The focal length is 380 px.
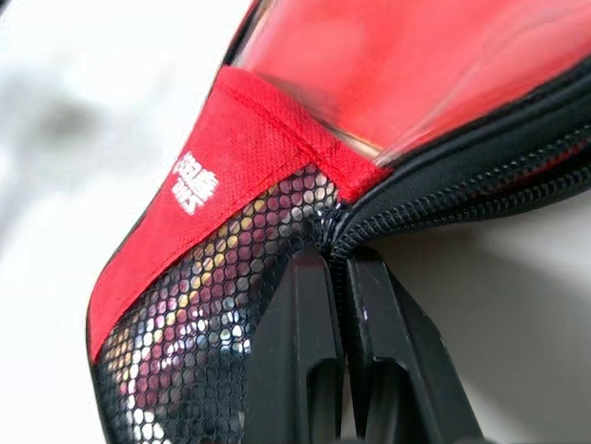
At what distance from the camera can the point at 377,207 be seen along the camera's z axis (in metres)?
0.082

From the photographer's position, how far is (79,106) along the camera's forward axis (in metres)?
0.292

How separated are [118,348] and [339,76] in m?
0.118

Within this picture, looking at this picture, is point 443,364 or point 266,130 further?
point 266,130

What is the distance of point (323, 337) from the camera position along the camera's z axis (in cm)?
6.4

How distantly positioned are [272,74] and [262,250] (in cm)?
6.1

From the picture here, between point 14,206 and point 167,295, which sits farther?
point 14,206

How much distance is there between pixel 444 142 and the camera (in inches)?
2.81

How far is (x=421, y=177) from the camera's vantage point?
0.075 metres

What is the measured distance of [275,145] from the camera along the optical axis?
4.13 inches

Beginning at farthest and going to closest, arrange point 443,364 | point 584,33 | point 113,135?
point 113,135
point 584,33
point 443,364

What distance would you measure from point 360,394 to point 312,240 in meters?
0.040

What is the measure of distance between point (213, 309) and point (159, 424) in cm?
4.0

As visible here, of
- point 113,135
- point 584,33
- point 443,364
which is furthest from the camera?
point 113,135

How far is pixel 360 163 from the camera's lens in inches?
3.50

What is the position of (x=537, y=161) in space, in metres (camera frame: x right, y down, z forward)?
(0.044, -0.011, 0.068)

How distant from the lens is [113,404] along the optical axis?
0.127m

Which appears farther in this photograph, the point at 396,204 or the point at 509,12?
the point at 509,12

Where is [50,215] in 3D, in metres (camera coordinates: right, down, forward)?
(-0.171, -0.005, 0.259)

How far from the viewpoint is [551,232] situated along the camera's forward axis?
0.305ft

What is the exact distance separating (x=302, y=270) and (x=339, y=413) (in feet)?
0.089

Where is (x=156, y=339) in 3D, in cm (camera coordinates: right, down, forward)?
(-4.5, 3.8, 12.2)

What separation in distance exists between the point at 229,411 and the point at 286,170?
0.068 m
